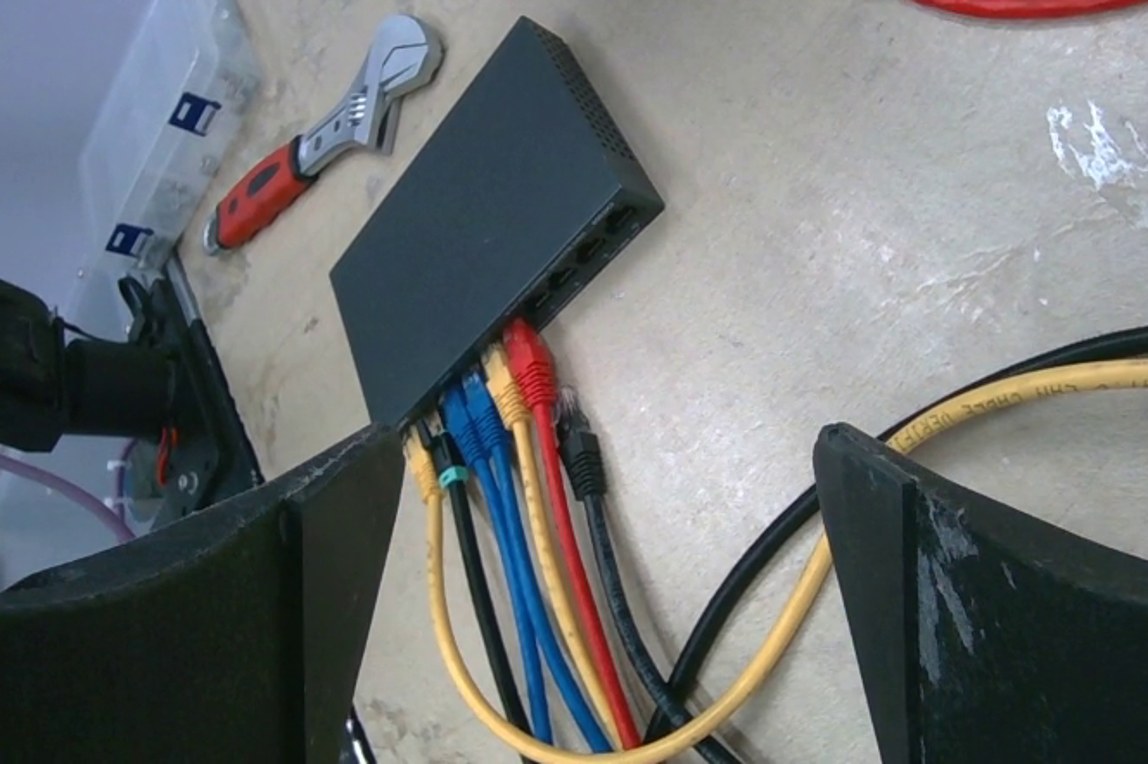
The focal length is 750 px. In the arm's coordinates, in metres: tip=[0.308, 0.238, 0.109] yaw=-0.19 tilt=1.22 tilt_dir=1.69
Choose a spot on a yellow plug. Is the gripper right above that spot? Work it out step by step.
Yellow plug: at (502, 384)
Going straight down, the gripper lands at: (805, 520)
Gap right in the picture ≈ -0.111 m
Gap up in the picture ≈ 0.055 m
Picture right, in the arm's axes = (cos(yaw), sin(yaw)) = (cos(-0.19), sin(-0.19)) = (0.982, -0.189)
Picture up, in the arm's axes = (-sin(yaw), cos(yaw)) = (0.189, 0.982)
Move = gap right × picture right + gap up × picture up = -0.111 × (0.982, -0.189) + 0.055 × (0.189, 0.982) = (-0.099, 0.075) m
Goal = tip + move = (0.308, 0.238) + (-0.099, 0.075) = (0.209, 0.313) m
Distance to move = √((-0.099)² + 0.075²) = 0.124 m
Lined up (within 0.02 m)? 0.124 ≥ 0.02, so no
